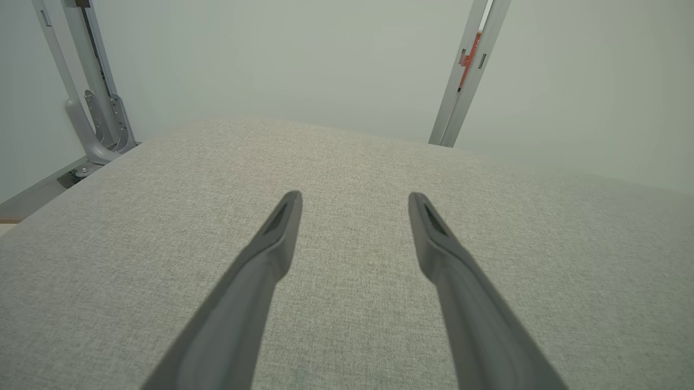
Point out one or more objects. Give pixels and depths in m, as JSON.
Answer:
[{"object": "grey frame bracket", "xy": [82, 129], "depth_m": 0.721}]

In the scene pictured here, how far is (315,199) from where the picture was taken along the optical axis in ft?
0.92

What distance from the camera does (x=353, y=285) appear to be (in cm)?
20.5

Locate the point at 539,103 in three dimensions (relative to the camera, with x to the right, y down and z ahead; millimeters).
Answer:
(501, -212, 673)

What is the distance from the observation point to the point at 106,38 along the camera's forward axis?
0.70 m

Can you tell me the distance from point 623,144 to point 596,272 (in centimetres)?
72.9

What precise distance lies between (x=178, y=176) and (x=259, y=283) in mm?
282

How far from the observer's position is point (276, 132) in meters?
0.41

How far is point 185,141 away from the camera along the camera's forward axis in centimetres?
36.7

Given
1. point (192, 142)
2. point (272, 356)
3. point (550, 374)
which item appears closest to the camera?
point (550, 374)

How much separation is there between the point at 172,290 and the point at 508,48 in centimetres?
78.3

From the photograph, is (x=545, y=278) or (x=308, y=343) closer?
(x=308, y=343)

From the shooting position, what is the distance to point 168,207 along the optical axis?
0.824 feet

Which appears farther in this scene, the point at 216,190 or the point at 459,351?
the point at 216,190

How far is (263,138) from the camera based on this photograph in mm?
389

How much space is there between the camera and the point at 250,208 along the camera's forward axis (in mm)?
260

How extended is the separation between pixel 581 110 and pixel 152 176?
0.93m

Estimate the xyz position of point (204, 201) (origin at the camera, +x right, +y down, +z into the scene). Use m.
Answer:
(-0.143, 0.016, 0.262)
